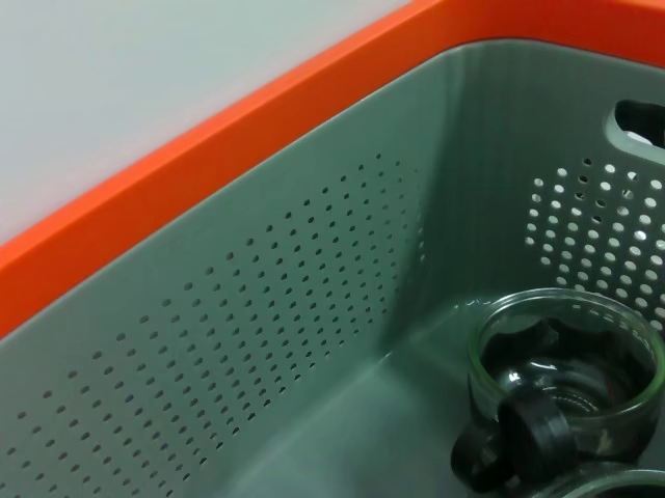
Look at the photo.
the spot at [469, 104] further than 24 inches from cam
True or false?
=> False.
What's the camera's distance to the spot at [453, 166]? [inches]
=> 12.3 inches.
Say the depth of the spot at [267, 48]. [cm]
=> 22.8 centimetres.
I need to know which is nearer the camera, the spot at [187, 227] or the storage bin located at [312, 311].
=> The spot at [187, 227].
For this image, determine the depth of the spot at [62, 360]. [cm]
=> 21.6 centimetres.
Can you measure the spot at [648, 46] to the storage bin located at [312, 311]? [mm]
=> 176 millimetres.
